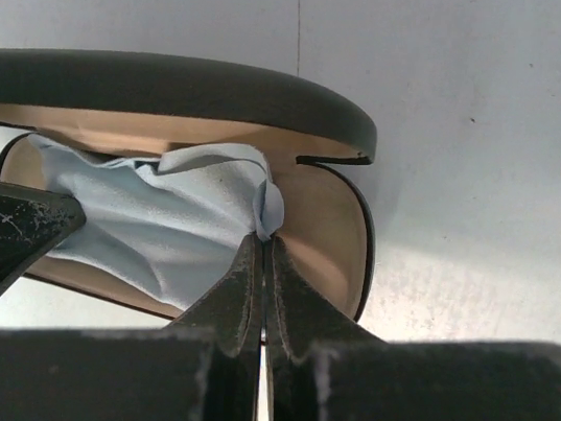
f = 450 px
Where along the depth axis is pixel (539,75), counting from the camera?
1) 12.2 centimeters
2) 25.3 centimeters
1
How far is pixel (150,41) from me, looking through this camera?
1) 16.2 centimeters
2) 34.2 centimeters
1
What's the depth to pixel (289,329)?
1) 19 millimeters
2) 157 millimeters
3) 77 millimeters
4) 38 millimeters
3
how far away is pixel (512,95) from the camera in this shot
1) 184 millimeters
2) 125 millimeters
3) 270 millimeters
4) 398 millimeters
2
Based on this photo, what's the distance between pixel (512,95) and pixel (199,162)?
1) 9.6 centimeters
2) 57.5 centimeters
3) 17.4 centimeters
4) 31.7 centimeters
1
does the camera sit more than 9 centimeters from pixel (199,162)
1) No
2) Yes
2
